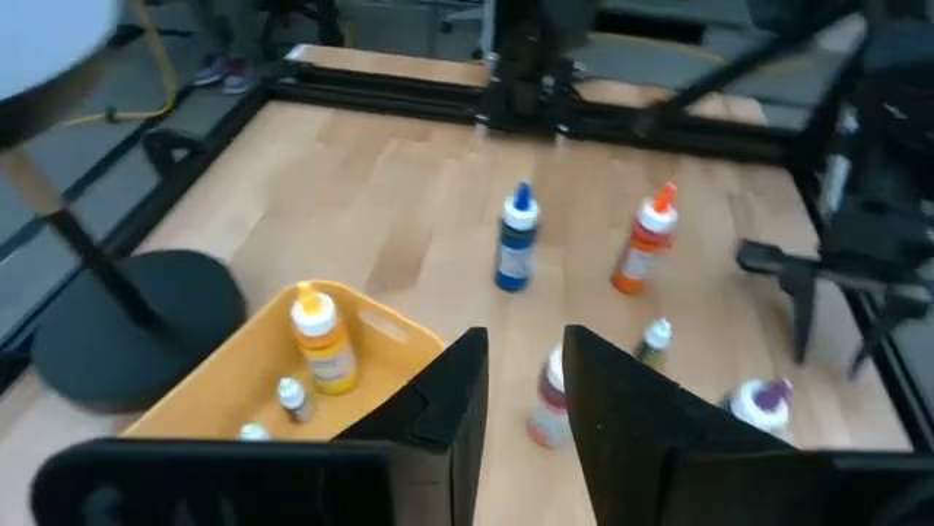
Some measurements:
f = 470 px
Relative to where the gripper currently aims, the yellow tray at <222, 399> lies 18.2 cm to the left and 14.0 cm down.
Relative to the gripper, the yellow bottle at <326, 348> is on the left.
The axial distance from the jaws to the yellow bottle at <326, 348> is 19.2 cm.
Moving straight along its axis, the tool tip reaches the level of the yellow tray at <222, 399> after 17.6 cm.
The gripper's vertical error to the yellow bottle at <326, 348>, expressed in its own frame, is 10.9 cm down.
